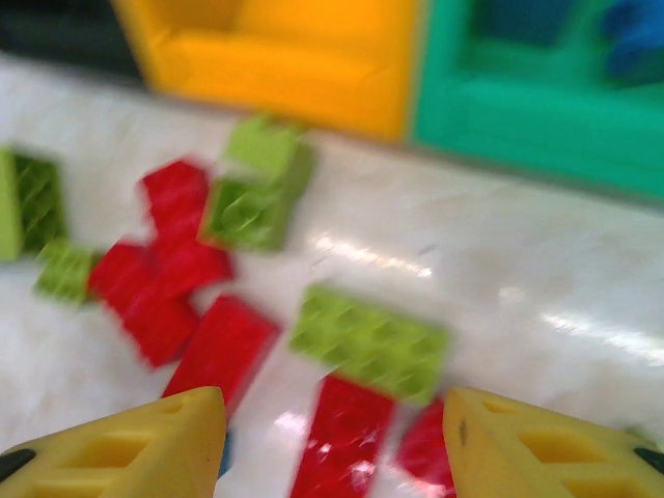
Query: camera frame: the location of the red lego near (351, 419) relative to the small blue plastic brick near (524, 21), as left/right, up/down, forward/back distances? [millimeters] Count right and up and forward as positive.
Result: -66, -157, 12
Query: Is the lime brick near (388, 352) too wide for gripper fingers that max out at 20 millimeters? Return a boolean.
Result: true
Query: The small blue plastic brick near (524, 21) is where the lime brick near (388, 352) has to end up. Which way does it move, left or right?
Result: right
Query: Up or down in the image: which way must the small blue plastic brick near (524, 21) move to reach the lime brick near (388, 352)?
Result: down
